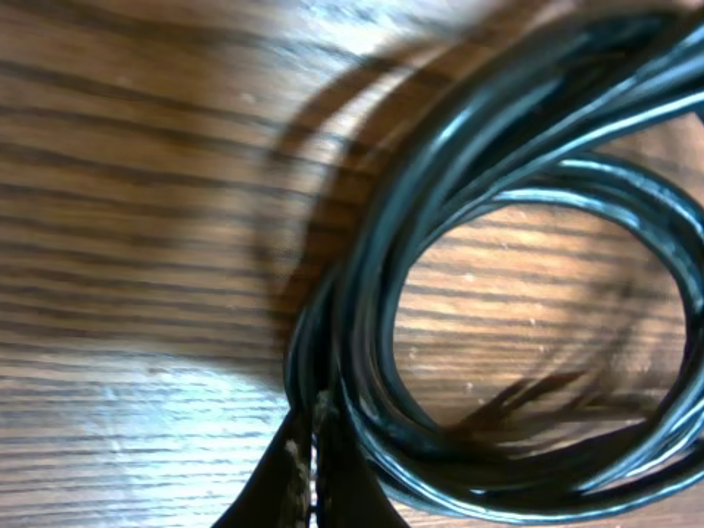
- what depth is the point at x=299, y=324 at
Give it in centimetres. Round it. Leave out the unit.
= 9
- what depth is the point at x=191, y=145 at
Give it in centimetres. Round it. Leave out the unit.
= 8
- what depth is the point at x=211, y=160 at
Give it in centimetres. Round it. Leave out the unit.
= 8
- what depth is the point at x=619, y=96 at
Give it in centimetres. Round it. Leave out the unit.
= 9
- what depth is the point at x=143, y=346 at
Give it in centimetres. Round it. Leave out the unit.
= 9
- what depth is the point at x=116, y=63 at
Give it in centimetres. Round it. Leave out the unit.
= 7
